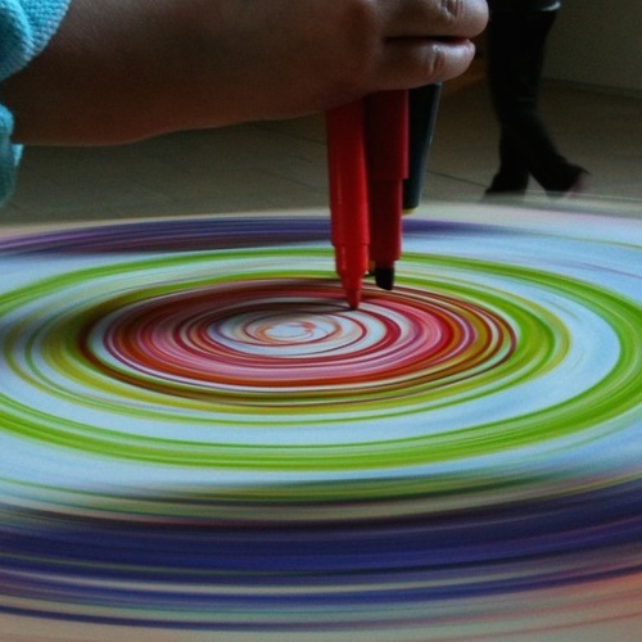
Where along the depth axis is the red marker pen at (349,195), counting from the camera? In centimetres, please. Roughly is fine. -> 69 centimetres
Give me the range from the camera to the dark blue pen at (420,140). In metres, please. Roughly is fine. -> 0.71 metres
